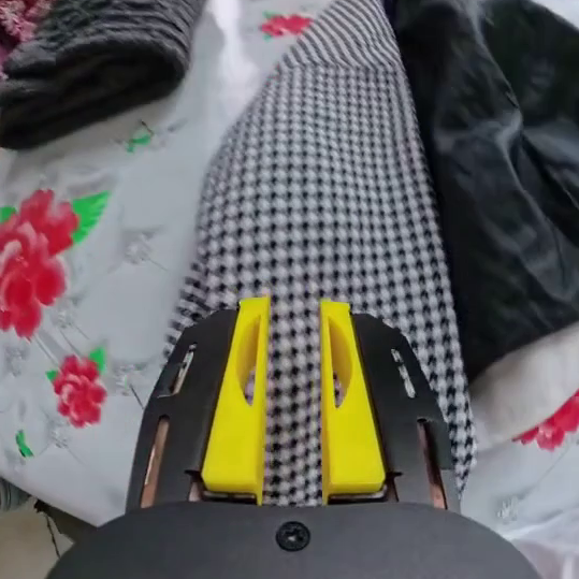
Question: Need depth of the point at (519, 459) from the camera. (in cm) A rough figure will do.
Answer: 23 cm

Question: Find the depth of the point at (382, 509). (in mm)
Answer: 48 mm

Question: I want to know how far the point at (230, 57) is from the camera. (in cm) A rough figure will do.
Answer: 39 cm

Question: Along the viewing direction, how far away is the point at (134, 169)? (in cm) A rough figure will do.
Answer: 35 cm

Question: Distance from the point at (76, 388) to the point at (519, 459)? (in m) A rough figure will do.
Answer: 0.50 m

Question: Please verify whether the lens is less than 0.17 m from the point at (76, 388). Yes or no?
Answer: No

